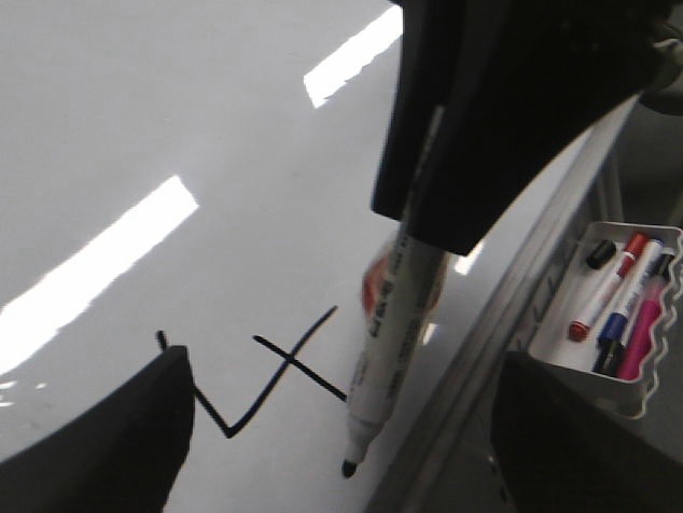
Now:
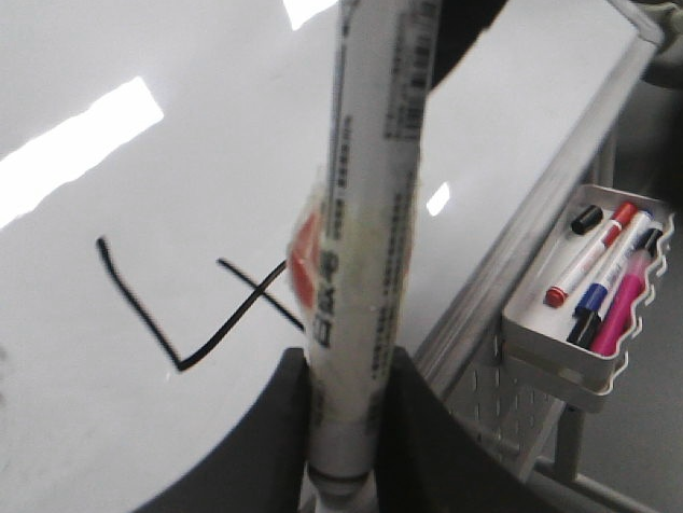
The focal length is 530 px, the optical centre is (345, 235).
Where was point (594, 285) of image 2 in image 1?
[613, 314]
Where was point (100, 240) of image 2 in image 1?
[160, 333]
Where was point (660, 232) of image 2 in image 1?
[672, 256]
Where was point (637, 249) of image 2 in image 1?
[651, 276]
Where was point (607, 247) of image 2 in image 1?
[622, 277]
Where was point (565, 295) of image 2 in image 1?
[586, 328]
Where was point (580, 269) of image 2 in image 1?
[598, 302]
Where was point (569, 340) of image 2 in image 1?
[594, 369]
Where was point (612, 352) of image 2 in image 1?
[636, 376]
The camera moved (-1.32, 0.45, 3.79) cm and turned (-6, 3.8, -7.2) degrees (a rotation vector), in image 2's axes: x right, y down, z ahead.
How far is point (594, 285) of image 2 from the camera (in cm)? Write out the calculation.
In image 1: (613, 314)
Lens distortion: small
Corrected for the turn = (613, 314) rotated by (6, -3.8, 7.2) degrees = (559, 286)
Disparity in x = 559 - 594 = -35 px
Pixels from centre = 559 - 345 = 214 px
Depth = (focal length * move right - pixels from centre * move ahead) / disparity = (530 * (-1.32) - 214 * 3.79) / (-35) = (-699.6 - 811.06) / (-35) = -1510.66 / (-35) = 43.2 cm
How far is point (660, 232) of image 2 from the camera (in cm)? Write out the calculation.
In image 1: (672, 256)
Lens distortion: small
Corrected for the turn = (672, 256) rotated by (6, -3.8, 7.2) degrees = (623, 238)
Disparity in x = 623 - 660 = -37 px
Pixels from centre = 623 - 345 = 278 px
Depth = (focal length * move right - pixels from centre * move ahead) / disparity = (530 * (-1.32) - 278 * 3.79) / (-37) = (-699.6 - 1053.62) / (-37) = -1753.22 / (-37) = 47.4 cm
